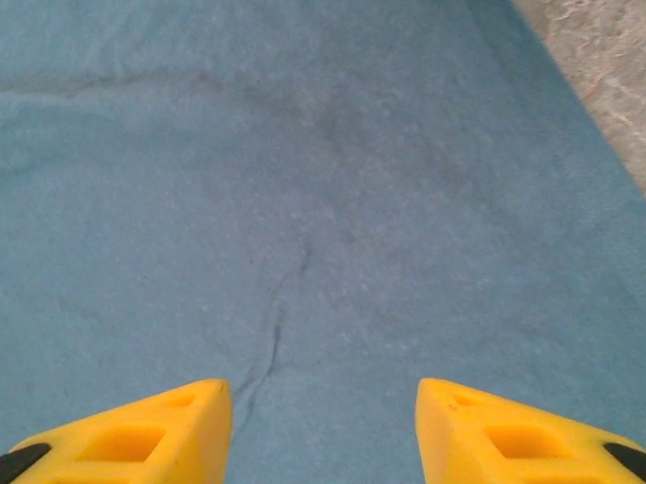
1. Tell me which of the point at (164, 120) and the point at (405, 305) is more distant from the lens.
point at (164, 120)
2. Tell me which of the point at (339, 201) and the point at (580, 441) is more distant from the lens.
point at (339, 201)
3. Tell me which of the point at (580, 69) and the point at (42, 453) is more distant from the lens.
point at (580, 69)
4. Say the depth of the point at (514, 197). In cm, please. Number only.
19.3
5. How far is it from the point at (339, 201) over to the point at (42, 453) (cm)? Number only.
17.4
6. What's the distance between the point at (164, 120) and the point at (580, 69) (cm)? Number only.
21.7
